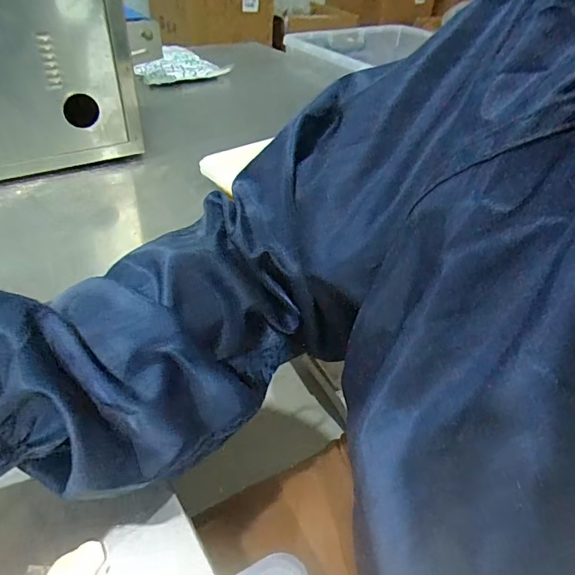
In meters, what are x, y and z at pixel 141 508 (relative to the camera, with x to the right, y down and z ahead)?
(-0.094, 0.142, 0.283)

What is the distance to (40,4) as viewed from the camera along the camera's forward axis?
527 millimetres

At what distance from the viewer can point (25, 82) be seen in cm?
56.5

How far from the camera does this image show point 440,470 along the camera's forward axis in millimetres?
183

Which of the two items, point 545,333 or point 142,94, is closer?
point 545,333

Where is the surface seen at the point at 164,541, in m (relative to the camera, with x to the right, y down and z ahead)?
(-0.075, 0.154, 0.268)

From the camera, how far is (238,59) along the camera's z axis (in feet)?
3.509

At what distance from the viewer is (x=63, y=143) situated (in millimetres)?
626

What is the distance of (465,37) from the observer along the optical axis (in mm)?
214

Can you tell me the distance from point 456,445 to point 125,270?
202 mm

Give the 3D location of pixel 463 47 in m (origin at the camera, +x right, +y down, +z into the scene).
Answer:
(0.085, -0.117, 0.214)

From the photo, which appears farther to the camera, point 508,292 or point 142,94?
point 142,94

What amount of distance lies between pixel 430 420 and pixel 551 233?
9.0cm

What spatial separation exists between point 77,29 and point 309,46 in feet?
2.512

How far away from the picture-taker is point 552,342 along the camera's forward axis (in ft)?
0.521

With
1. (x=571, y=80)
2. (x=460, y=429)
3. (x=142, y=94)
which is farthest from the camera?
(x=142, y=94)

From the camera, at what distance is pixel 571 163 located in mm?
160

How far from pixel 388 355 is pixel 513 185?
0.093 meters

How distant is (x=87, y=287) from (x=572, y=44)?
0.257 m

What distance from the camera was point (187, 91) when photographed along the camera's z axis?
1.006m

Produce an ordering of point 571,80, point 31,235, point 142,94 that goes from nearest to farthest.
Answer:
point 571,80 < point 31,235 < point 142,94

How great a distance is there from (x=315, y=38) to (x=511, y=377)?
4.177 feet

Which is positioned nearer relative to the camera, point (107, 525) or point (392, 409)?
point (392, 409)
